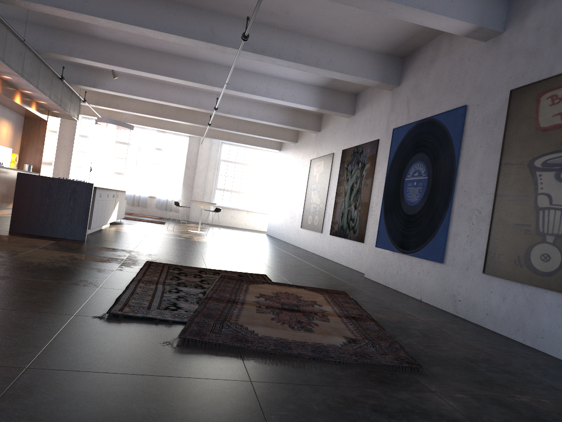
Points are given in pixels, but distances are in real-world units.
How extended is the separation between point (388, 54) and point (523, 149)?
4.08 m

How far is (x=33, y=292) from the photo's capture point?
3906 millimetres

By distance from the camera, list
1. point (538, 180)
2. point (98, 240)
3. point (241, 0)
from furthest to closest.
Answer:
point (98, 240) → point (241, 0) → point (538, 180)

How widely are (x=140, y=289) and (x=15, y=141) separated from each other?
9988 millimetres

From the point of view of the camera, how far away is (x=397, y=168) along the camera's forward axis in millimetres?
8210

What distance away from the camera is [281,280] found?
678 cm

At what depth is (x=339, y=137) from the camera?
12.3 metres

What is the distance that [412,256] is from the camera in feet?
23.9

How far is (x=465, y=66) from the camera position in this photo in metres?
6.60

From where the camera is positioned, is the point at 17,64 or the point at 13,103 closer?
the point at 17,64

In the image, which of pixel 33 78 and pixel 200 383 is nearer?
pixel 200 383

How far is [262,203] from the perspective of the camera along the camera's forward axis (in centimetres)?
2288

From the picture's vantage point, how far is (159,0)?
7.61 meters

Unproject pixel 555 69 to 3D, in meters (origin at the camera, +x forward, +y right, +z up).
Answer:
(4.92, 2.57, 1.54)

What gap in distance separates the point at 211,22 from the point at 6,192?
245 inches

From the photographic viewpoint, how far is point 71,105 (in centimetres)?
1304

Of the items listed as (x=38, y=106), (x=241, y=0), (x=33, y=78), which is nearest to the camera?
(x=241, y=0)

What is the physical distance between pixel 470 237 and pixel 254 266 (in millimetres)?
3521

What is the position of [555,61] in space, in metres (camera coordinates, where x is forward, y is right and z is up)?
(4.93, 2.58, 1.62)

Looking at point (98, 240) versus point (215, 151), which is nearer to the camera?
point (98, 240)

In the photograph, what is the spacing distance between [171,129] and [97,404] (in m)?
17.8

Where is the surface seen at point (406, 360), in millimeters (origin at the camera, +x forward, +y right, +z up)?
(3375, 732, -965)

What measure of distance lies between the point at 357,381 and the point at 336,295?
3.09 m
